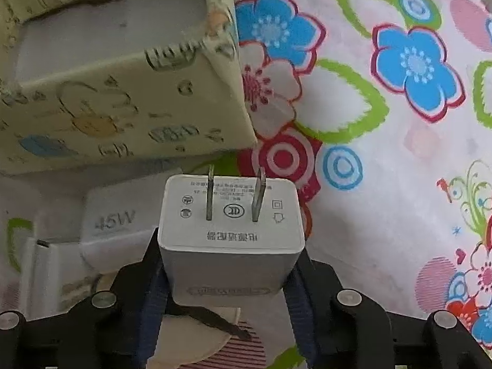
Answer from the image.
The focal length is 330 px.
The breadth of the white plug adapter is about 39 mm.
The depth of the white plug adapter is 86 mm.
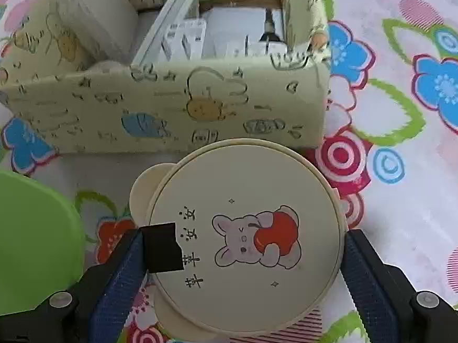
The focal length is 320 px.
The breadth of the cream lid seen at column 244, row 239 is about 61 mm.
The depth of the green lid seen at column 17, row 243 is 112 mm.
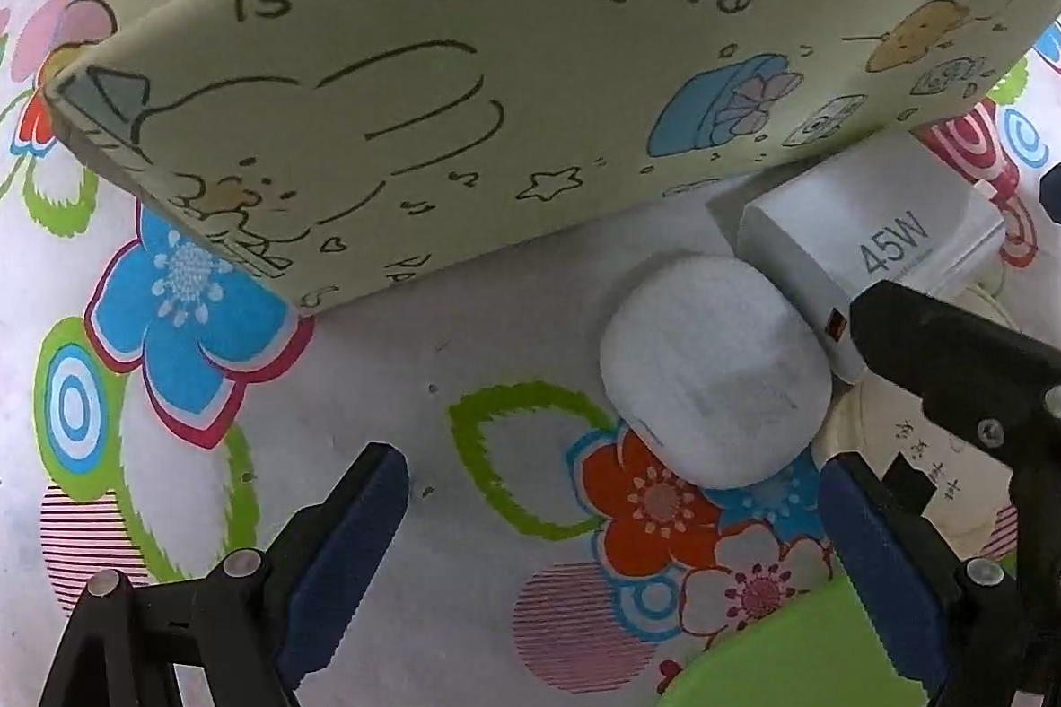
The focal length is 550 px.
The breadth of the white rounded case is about 53 mm.
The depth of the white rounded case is 114 mm.
